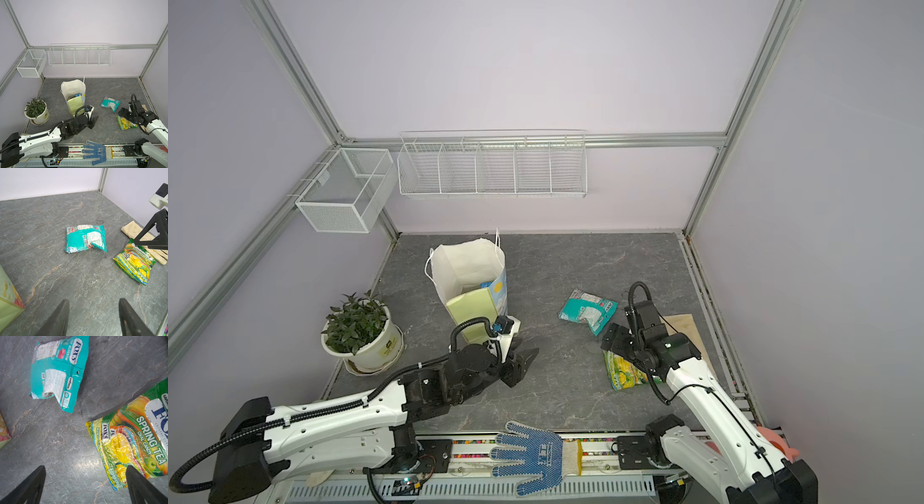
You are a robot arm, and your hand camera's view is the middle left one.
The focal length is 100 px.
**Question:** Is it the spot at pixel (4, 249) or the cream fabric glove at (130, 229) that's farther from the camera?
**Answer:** The cream fabric glove at (130, 229)

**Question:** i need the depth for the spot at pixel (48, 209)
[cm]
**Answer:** Around 47.4 centimetres

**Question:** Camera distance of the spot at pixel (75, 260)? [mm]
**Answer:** Around 334 millimetres

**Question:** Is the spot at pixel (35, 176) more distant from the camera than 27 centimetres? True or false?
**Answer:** True

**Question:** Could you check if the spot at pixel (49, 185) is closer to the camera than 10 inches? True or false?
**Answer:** False

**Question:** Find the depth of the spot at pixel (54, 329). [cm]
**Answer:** Around 6.5 centimetres

